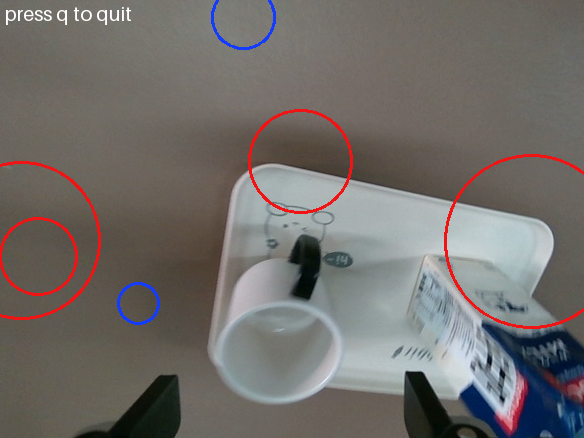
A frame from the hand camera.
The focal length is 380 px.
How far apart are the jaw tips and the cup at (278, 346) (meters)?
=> Distance from the claw tips to the cup at (278, 346) is estimated at 0.205 m.
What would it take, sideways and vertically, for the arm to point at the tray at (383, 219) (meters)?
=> Depth aside, aligning with the tray at (383, 219) needs a move of 0.069 m right and 0.063 m up.
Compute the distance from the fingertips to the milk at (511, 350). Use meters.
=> The Euclidean distance from the gripper fingertips to the milk at (511, 350) is 0.164 m.
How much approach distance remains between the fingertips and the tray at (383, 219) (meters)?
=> The tray at (383, 219) lies ahead of the gripper tips, along the gripper axis, by 0.188 m.
